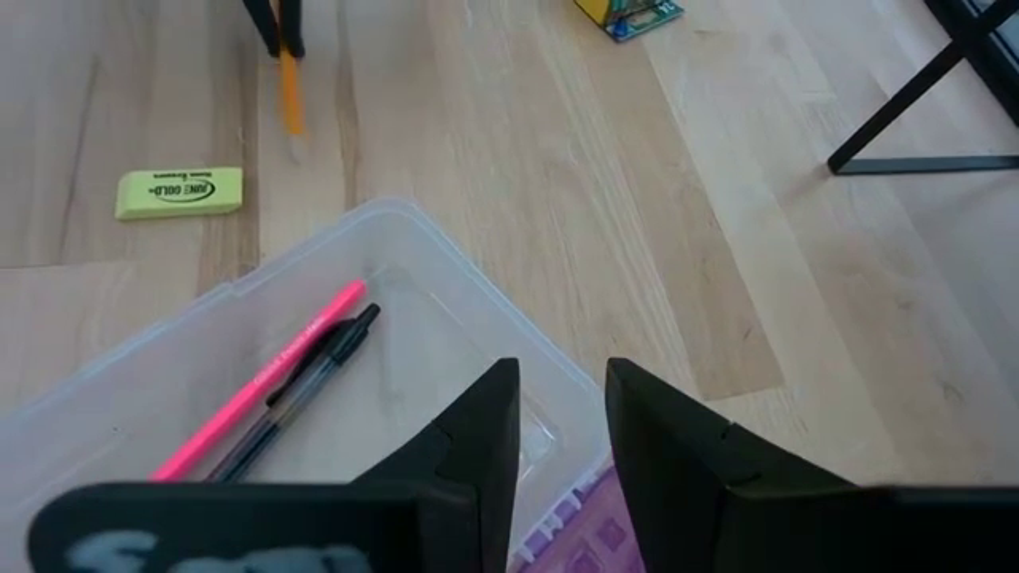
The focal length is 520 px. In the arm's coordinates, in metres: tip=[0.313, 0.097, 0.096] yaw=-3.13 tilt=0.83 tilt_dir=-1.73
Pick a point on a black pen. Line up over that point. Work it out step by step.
Black pen: at (303, 382)
Where the gripper would land: (488, 453)
Gap right in the image ≈ -0.073 m
Gap up in the image ≈ 0.023 m
Image right, in the arm's axes = (cos(yaw), sin(yaw)) = (cos(-3.13), sin(-3.13)) = (-1.000, -0.012)
Image up, in the arm's axes = (-sin(yaw), cos(yaw)) = (0.012, -1.000)
Move = gap right × image right + gap up × image up = -0.073 × (-1.000, -0.012) + 0.023 × (0.012, -1.000) = (0.073, -0.022) m
New position = tip + move = (0.313, 0.097) + (0.073, -0.022) = (0.386, 0.075) m
Length of the move = √(0.073² + (-0.022)²) = 0.076 m
Lined up before moving (within 0.02 m)? 0.076 ≥ 0.02, so no
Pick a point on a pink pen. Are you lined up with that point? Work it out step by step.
Pink pen: at (242, 400)
Where the gripper would land: (488, 453)
Gap right in the image ≈ -0.093 m
Gap up in the image ≈ 0.015 m
Image right, in the arm's axes = (cos(yaw), sin(yaw)) = (cos(-3.13), sin(-3.13)) = (-1.000, -0.012)
Image up, in the arm's axes = (-sin(yaw), cos(yaw)) = (0.012, -1.000)
Move = gap right × image right + gap up × image up = -0.093 × (-1.000, -0.012) + 0.015 × (0.012, -1.000) = (0.093, -0.014) m
New position = tip + move = (0.313, 0.097) + (0.093, -0.014) = (0.406, 0.083) m
Length of the move = √(0.093² + (-0.014)²) = 0.094 m
Lined up (within 0.02 m)? 0.094 ≥ 0.02, so no
